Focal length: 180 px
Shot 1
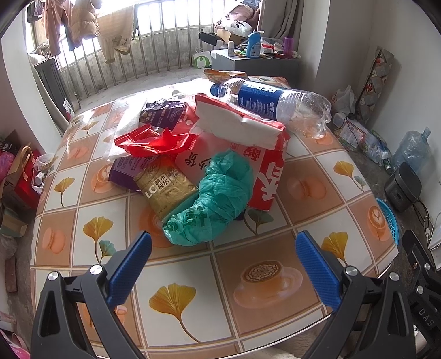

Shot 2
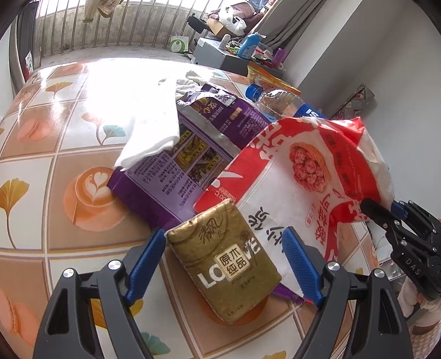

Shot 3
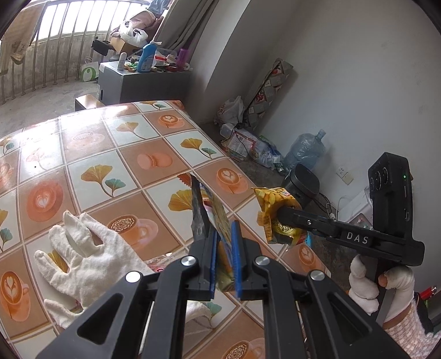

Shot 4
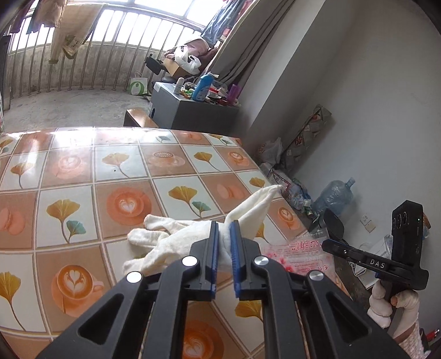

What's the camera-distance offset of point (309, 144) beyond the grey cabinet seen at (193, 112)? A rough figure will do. 44cm
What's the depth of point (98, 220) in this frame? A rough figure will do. 18cm
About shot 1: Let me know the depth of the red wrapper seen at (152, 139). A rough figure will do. 21cm
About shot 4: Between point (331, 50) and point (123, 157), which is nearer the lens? Point (123, 157)
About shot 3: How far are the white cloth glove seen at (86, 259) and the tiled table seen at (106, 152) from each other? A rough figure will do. 18cm
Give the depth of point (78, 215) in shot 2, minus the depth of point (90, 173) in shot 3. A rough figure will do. -10cm
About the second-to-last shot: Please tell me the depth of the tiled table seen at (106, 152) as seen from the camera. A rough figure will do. 25cm
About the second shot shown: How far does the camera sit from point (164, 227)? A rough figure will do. 12cm
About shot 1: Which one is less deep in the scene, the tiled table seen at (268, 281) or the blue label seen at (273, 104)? The tiled table
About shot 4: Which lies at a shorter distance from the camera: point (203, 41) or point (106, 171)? Point (106, 171)
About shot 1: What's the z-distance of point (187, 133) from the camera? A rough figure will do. 24cm
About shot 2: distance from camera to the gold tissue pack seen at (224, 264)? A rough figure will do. 10cm
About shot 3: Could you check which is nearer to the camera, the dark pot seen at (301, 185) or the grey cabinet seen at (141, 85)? The grey cabinet
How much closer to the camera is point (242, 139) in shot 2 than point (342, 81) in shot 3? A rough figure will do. 85cm
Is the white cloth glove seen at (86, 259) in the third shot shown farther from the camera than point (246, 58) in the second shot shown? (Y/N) N
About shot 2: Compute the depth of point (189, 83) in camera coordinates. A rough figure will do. 24cm
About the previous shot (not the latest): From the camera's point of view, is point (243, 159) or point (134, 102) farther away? Point (243, 159)
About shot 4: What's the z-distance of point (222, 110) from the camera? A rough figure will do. 115cm
